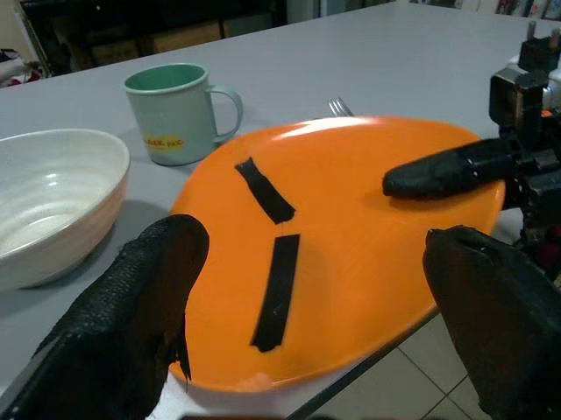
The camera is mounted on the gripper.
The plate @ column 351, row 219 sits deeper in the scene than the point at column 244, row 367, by 72 mm.
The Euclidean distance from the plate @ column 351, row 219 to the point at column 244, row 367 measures 117 mm.
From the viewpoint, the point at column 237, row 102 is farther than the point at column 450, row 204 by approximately 135 mm.
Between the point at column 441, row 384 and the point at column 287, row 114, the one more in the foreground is the point at column 287, row 114.
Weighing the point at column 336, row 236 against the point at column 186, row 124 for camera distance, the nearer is the point at column 336, row 236.
